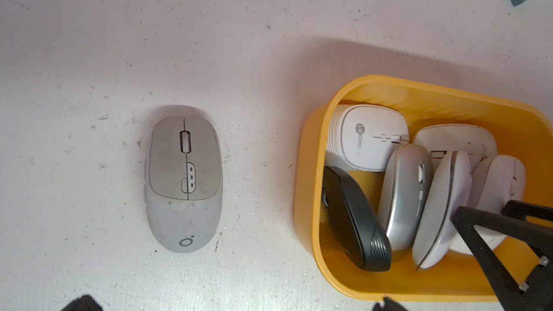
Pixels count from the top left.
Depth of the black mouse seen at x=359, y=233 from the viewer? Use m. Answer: I'd estimate 0.236m.
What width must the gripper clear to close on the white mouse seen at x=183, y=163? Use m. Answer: My estimate is 0.060m.
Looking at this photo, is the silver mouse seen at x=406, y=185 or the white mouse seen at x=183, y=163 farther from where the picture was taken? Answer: The silver mouse.
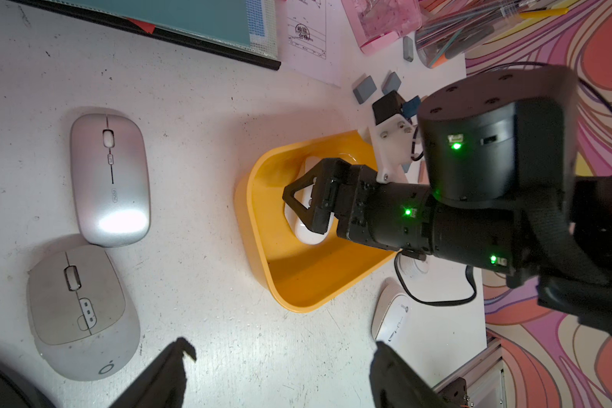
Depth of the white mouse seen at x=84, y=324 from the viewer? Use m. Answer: I'd estimate 0.197m.
